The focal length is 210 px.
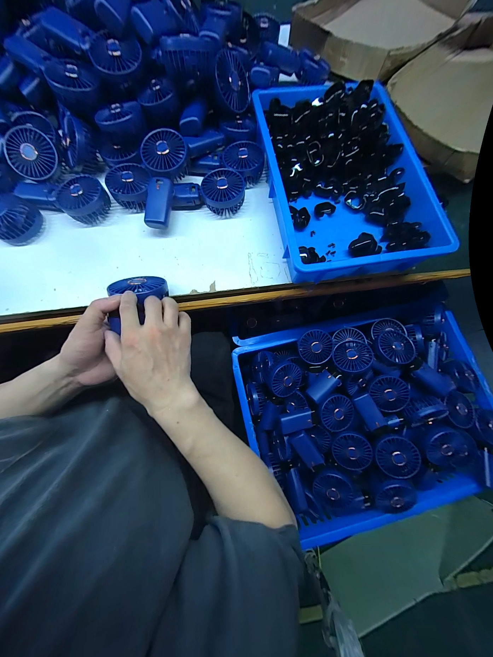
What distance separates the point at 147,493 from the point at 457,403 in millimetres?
723

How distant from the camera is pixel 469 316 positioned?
1042 mm

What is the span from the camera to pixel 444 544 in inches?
20.69

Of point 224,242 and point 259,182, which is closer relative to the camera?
point 224,242

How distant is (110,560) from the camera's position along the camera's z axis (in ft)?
0.46

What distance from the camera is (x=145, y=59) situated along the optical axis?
38.3cm

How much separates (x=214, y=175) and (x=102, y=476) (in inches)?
20.05

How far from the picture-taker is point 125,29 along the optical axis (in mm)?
356

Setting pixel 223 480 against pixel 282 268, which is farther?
pixel 282 268

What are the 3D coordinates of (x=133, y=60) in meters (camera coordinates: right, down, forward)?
(-0.201, -0.475, 0.372)

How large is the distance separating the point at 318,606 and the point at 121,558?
4.463ft

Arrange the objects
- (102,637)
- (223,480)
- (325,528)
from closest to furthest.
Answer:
(102,637)
(223,480)
(325,528)

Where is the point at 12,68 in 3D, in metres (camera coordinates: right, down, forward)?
(-0.456, -0.505, 0.409)

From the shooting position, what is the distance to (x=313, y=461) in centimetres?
47.9

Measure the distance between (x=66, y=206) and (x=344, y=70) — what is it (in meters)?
0.77

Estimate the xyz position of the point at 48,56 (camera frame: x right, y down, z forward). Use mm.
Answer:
(-367, -503, 389)

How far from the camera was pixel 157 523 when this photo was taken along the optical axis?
17.9 cm

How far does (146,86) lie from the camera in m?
0.40

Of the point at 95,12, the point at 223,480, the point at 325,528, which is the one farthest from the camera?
the point at 325,528

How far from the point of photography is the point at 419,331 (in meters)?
0.59

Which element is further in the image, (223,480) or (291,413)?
(291,413)

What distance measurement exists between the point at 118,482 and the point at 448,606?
1958 millimetres

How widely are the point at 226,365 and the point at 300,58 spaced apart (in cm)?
77.8
